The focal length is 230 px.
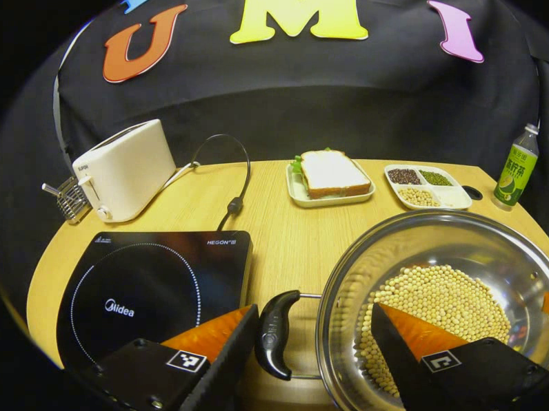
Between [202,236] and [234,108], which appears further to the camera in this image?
[234,108]

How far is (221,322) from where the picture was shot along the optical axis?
0.117 meters

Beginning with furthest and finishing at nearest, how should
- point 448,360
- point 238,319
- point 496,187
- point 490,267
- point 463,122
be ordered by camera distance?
point 463,122
point 496,187
point 490,267
point 238,319
point 448,360

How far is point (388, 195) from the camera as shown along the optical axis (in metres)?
0.327

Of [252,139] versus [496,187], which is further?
[252,139]

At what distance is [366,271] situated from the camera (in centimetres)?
17.1

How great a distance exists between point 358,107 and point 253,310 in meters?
0.518

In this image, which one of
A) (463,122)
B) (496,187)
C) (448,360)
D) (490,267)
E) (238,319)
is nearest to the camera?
(448,360)

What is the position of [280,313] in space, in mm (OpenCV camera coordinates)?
(1, 82, 132)

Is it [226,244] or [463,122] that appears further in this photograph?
[463,122]

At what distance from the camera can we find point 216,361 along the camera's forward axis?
0.075 metres

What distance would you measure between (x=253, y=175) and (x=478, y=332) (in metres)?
0.450

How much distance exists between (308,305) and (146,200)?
35.0 cm

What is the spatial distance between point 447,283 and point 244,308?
201mm

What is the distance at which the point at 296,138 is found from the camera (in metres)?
0.514

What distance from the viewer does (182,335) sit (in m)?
0.097

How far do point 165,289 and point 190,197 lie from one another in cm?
24.4

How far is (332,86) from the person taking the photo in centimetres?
42.9

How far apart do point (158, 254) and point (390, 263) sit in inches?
9.60

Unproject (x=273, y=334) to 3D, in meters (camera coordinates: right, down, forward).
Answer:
(-0.005, 0.091, 0.117)

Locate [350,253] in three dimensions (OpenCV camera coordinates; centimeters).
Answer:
(5.8, 4.3, 15.9)

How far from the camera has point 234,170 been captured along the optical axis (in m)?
0.467

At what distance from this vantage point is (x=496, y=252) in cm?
14.1
